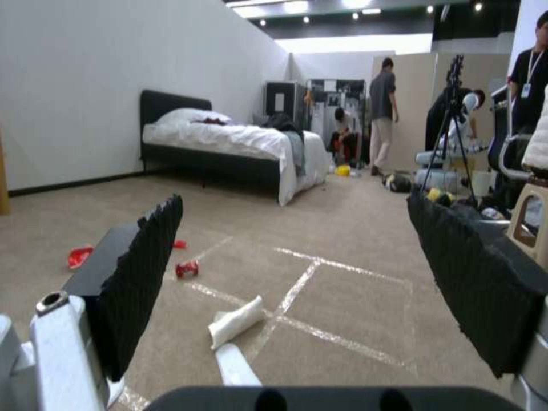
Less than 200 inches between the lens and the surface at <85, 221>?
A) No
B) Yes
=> B)
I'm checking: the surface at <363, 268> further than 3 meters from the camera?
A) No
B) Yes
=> A)
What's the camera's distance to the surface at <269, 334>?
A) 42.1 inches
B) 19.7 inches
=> A)
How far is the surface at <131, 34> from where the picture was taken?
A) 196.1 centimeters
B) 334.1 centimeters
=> B)
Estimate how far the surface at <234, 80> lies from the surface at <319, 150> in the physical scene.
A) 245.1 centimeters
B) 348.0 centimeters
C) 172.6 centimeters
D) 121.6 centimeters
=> A)
